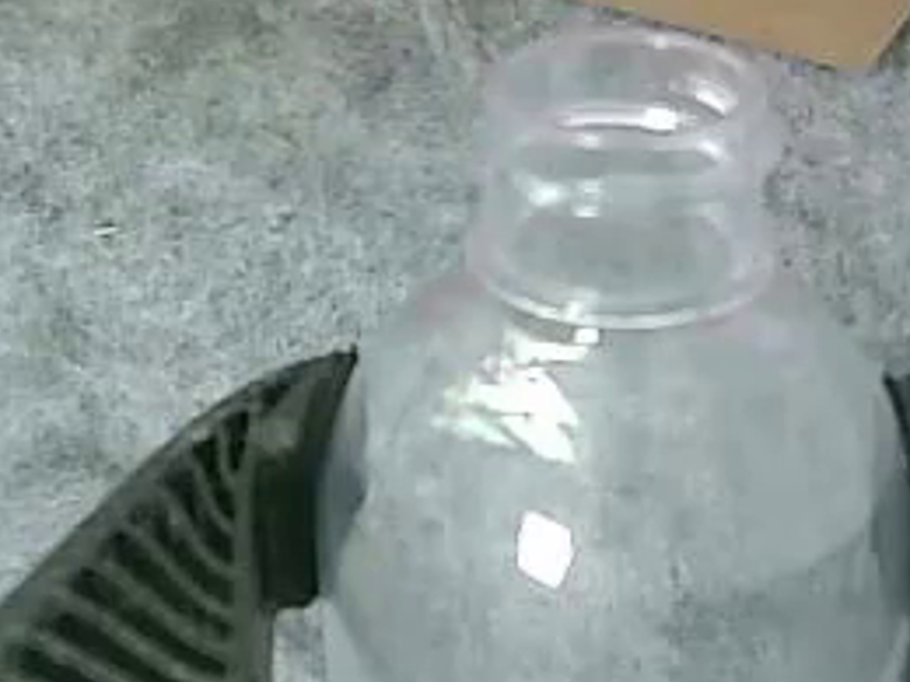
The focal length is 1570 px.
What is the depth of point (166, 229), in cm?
21.2
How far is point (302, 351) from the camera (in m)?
0.208
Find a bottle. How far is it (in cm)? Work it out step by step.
Pixel: (621, 501)
Opposite edges: (323, 515), (908, 515)
Apparent size = 908 − 323 = 585 px
Actual size ≈ 4.5 cm
Depth = focal length × actual size ÷ apparent size = 1570 × 4.5 ÷ 585 = 12.1 cm
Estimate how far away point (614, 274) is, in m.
0.124
